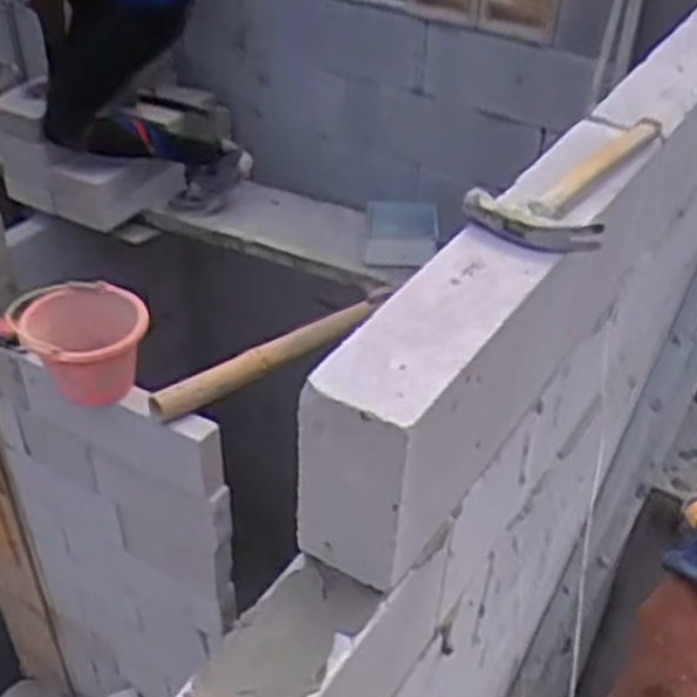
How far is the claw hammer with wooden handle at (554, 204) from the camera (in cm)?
95.1
